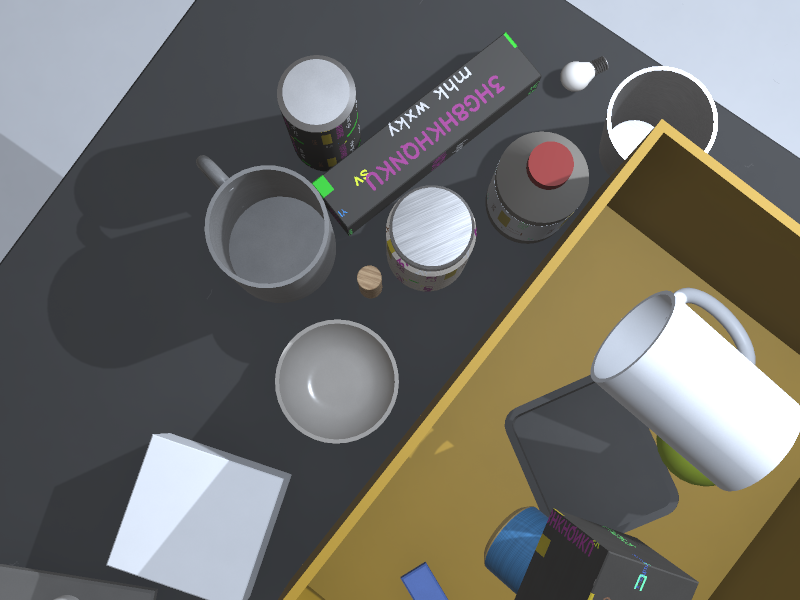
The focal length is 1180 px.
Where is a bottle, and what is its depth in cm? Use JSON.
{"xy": [536, 187], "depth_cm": 79.1}
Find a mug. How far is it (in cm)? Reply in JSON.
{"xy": [698, 387], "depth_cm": 68.5}
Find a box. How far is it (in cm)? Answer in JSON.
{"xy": [198, 519], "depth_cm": 82.4}
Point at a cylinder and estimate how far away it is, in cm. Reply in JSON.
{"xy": [369, 281], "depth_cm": 84.8}
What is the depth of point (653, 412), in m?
0.697
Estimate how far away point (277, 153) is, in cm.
91.8
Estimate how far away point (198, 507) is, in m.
0.824
